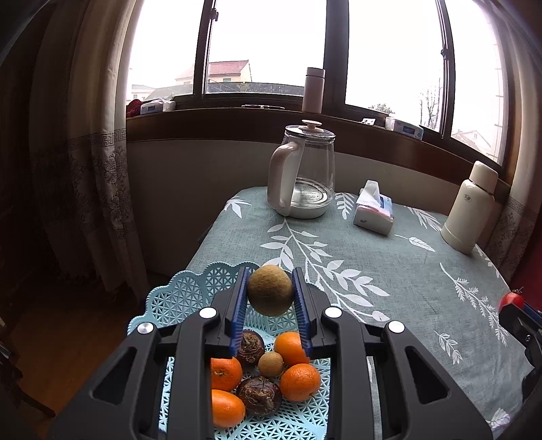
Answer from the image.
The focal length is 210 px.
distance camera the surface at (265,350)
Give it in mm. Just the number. 198
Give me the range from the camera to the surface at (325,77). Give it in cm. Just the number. 63.3
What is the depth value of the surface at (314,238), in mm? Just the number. 389
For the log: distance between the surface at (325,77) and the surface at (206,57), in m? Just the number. 0.483
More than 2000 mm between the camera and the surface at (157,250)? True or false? False.
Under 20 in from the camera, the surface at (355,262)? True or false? True.
